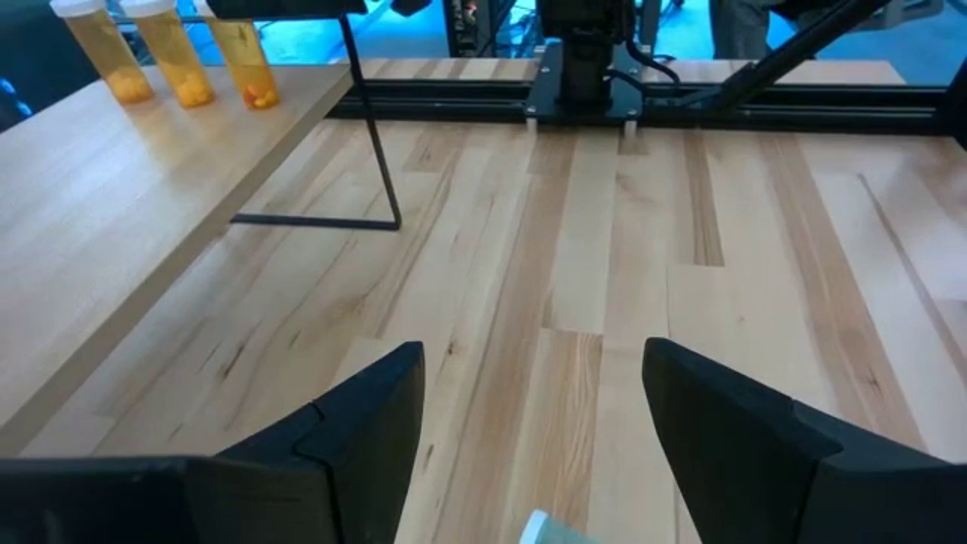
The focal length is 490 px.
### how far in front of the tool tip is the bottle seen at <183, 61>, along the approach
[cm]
around 23.8 cm

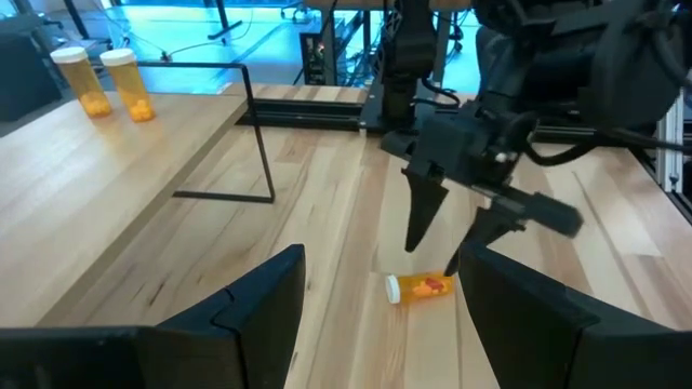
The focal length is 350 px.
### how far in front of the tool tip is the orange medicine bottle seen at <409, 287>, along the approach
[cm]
around 19.3 cm

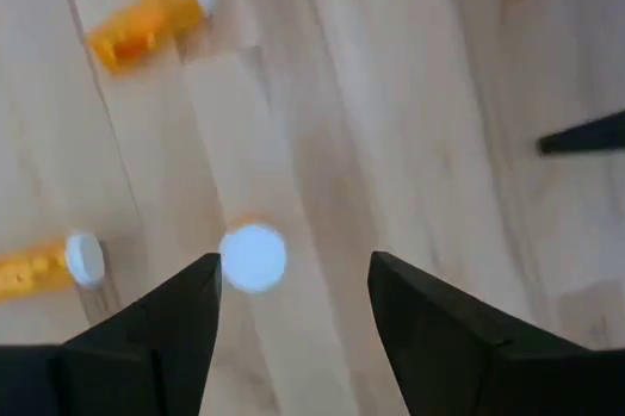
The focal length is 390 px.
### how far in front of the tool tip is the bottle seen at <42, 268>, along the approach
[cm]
around 6.8 cm

